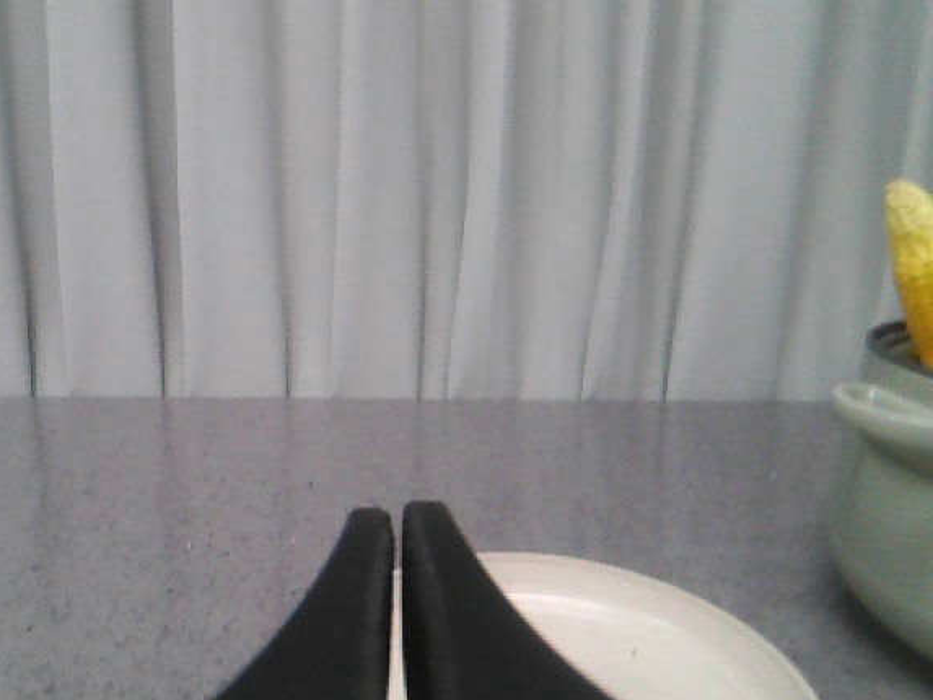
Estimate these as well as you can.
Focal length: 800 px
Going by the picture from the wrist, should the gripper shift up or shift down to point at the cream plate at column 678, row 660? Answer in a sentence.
Nudge it down.
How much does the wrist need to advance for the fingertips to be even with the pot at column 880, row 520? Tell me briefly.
0.206m ahead.
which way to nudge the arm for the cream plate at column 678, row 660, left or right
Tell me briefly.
Right.
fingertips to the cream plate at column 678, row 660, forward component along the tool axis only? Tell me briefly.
Approx. 0.172m.
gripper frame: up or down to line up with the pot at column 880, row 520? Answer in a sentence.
Go down.
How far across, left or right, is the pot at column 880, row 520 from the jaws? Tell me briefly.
Maybe 0.221m right.
